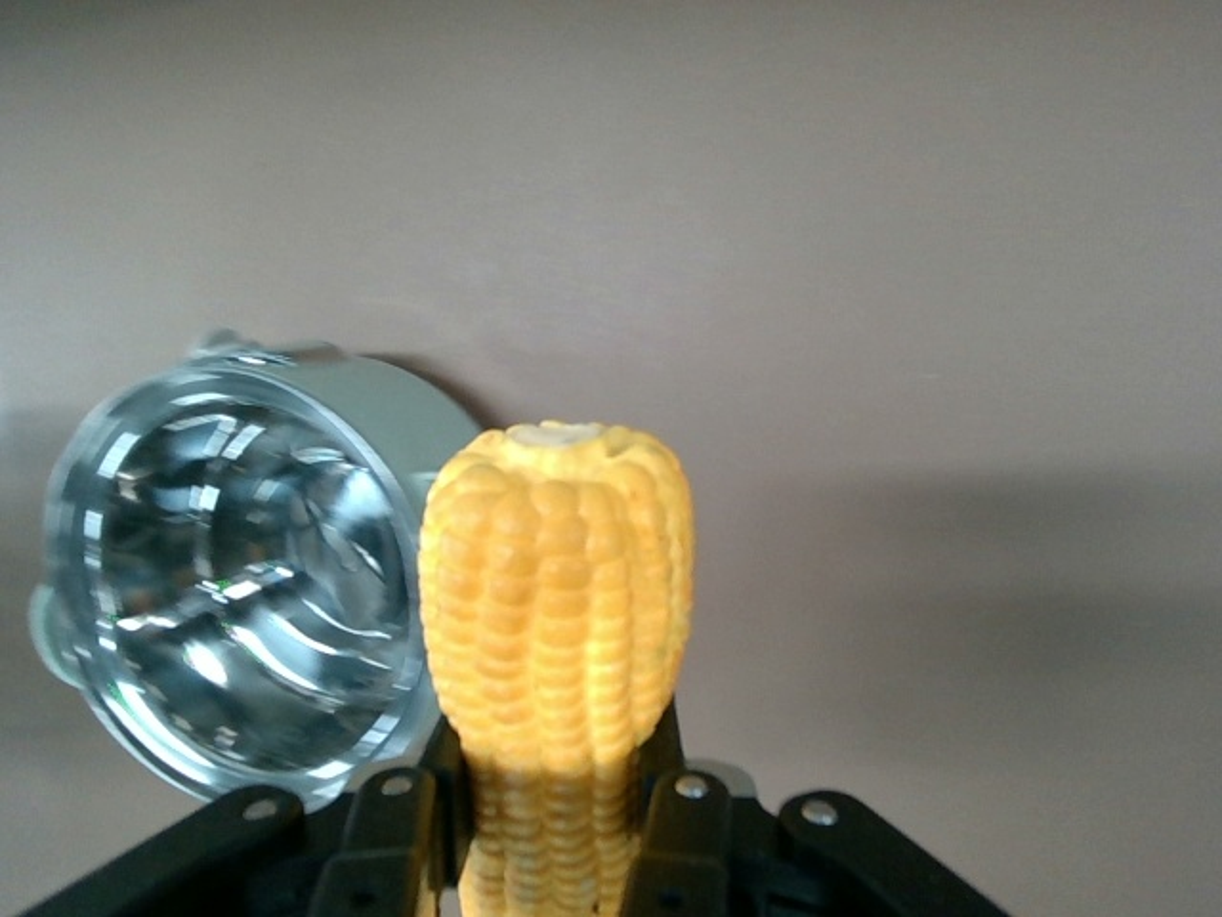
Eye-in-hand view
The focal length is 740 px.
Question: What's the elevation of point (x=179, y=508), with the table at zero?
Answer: 9.6 cm

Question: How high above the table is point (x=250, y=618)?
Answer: 6.8 cm

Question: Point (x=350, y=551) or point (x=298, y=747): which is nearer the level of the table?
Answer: point (x=350, y=551)

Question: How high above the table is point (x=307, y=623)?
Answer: 5.7 cm

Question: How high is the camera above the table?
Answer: 43.8 cm

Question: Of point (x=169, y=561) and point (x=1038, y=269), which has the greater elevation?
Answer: point (x=169, y=561)

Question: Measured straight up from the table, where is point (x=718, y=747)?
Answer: 0.0 cm

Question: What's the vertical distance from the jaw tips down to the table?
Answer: 29.1 cm

